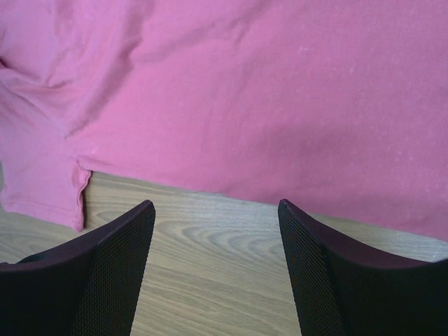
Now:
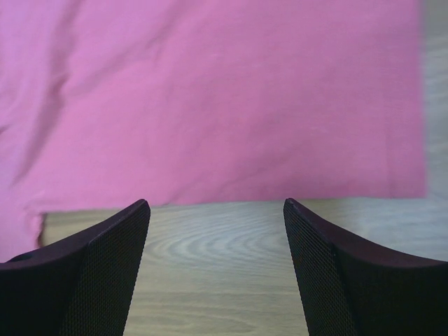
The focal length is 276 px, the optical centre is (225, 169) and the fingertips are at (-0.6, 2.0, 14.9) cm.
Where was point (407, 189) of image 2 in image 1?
out of view
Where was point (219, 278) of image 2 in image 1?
[254, 278]
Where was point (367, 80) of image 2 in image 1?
out of view
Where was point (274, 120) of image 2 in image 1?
[354, 133]
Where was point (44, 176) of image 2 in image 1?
[98, 136]
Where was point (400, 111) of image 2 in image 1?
out of view
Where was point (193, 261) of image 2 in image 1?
[232, 255]
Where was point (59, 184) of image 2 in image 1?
[111, 147]
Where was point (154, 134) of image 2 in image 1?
[218, 119]
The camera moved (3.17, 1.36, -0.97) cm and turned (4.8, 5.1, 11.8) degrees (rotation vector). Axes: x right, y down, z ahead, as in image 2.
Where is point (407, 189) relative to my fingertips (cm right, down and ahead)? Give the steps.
Same point in image 1: out of view, so can't triangulate
Depth ≈ 18.8 cm
Right of the camera = (x − centre x) × depth / focal length = (407 − 225) × 18.8 / 276 = 12.4 cm
Down from the camera = (y − centre y) × depth / focal length = (189 − 169) × 18.8 / 276 = 1.4 cm
Offset = (right, down, depth) − fingertips = (12.4, 1.4, 18.8) − (-0.6, 2.0, 14.9) = (13.0, -0.6, 3.9) cm
Would the fingertips close on that exact spot? no
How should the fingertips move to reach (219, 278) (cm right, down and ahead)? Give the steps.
Same point in image 1: (254, 278)
Lens distortion: small
Without the rotation = (254, 278) rotated by (-4.8, -5.1, -11.8) degrees = (255, 298)
Disparity in x = 255 − 219 = 36 px
Pixels from centre = 255 − 225 = 30 px
Depth = (focal length × move right − pixels from centre × move ahead) / disparity = (276 × 3.17 − 30 × (-0.97)) / 36 = (874.92 − (-29.1)) / 36 = 904.02 / 36 = 25.1 cm
Right of the camera = (x − centre x) × depth / focal length = (219 − 225) × 25.1 / 276 = -0.5 cm
Down from the camera = (y − centre y) × depth / focal length = (278 − 169) × 25.1 / 276 = 9.9 cm
Offset = (right, down, depth) − fingertips = (-0.5, 9.9, 25.1) − (-0.6, 2.0, 14.9) = (0.1, 7.9, 10.2) cm
Would the fingertips close on that exact spot? no
